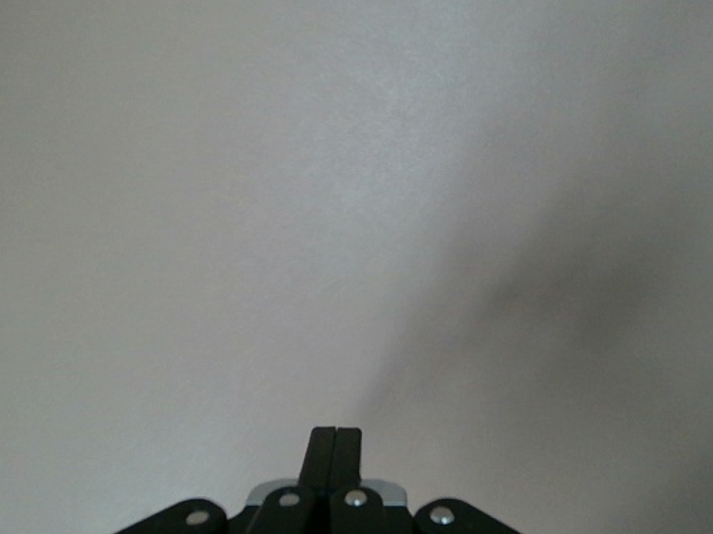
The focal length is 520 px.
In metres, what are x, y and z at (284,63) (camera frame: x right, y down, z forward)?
(-0.046, -0.130, 0.333)

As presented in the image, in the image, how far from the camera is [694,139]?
292mm

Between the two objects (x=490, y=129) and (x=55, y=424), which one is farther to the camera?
(x=55, y=424)

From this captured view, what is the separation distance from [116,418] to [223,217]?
17.6 centimetres

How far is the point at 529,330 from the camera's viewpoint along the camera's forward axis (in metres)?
0.320

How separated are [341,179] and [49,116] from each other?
8.35 inches

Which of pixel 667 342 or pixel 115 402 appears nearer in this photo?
pixel 667 342

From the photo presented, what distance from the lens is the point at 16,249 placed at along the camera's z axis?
1.266 ft

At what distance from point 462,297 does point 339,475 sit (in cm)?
21.0

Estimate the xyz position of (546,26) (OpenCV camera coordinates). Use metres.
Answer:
(0.112, -0.141, 0.300)

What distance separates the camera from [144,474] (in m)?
0.393

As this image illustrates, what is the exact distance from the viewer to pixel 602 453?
1.059ft

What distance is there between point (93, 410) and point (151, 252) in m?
0.133

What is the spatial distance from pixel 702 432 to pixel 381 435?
7.78 inches

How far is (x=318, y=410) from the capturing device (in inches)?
14.08

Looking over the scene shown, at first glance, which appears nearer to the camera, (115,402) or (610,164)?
(610,164)

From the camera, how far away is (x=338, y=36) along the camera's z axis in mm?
324

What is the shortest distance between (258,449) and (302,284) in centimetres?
12.5

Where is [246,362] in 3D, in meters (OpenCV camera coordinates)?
(-0.076, 0.066, 0.363)

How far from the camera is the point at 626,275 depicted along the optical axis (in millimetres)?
307

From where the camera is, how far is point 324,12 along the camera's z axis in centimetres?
32.4
